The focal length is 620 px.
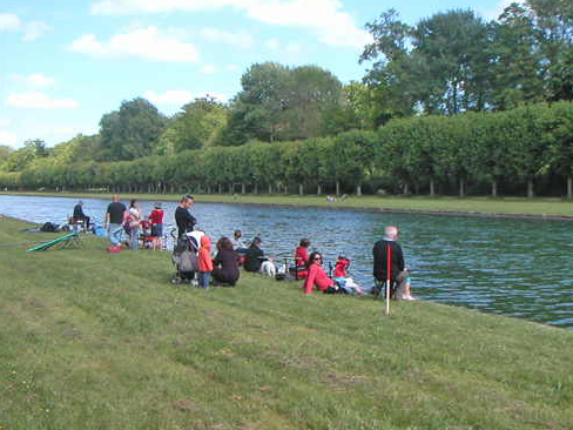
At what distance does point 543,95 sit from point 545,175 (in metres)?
12.8

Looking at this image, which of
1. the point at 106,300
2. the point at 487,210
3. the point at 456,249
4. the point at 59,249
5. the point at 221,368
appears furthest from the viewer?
the point at 487,210

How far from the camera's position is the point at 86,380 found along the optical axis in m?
7.23

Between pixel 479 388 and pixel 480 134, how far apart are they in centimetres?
6920

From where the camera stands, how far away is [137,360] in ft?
26.8

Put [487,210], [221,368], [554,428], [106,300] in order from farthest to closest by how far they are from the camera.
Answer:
1. [487,210]
2. [106,300]
3. [221,368]
4. [554,428]

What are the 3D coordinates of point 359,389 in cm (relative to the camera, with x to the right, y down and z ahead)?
(85, 201, 707)

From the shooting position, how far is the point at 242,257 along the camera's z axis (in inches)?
791

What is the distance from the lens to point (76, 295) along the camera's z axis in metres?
12.8

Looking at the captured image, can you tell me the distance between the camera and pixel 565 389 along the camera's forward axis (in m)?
7.28

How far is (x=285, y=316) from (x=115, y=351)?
3.59 meters

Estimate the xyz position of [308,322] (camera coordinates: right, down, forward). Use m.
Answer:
(0.38, 1.89, 10.81)

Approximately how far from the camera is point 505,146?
2728 inches

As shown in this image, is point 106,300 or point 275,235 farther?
point 275,235

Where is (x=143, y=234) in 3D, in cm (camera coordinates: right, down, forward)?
(-607, 83, 2640)

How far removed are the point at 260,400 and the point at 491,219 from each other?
43.4 meters

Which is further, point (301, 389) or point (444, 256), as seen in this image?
point (444, 256)

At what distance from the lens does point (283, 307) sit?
1227cm

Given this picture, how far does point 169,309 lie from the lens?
37.7ft

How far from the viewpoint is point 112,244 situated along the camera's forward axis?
24009 mm

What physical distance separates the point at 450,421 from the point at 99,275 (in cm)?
1145

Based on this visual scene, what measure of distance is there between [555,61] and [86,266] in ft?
245

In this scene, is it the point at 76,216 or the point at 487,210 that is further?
the point at 487,210
